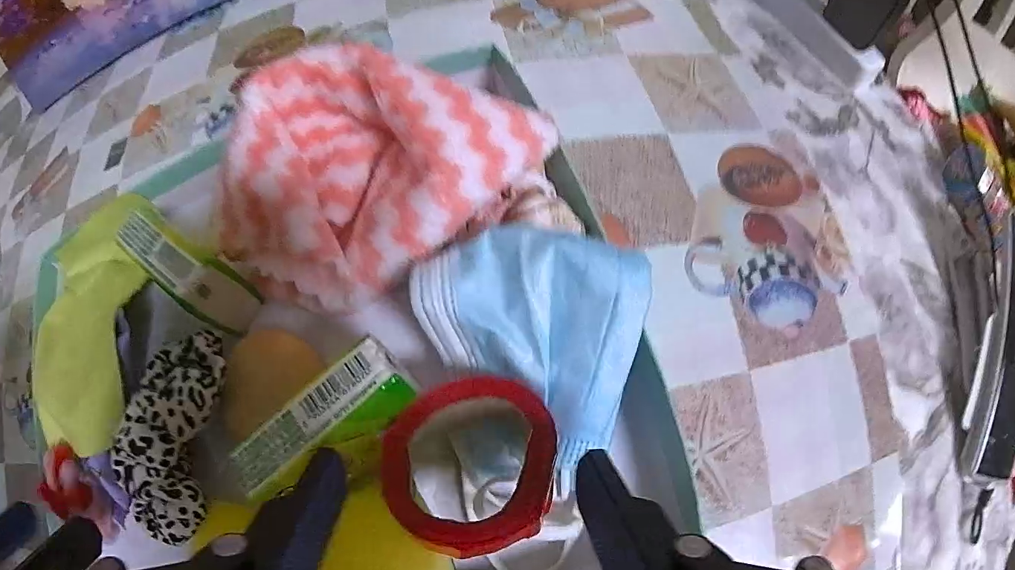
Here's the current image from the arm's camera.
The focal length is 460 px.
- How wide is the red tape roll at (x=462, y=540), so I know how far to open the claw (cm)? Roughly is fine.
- 5 cm
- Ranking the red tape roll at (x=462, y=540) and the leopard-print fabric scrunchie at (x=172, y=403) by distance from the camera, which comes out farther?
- The leopard-print fabric scrunchie
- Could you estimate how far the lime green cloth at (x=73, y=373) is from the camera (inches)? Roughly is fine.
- 6 in
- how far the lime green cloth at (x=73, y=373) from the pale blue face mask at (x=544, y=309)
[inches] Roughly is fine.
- 8 in
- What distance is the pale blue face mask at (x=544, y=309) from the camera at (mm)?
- 140 mm
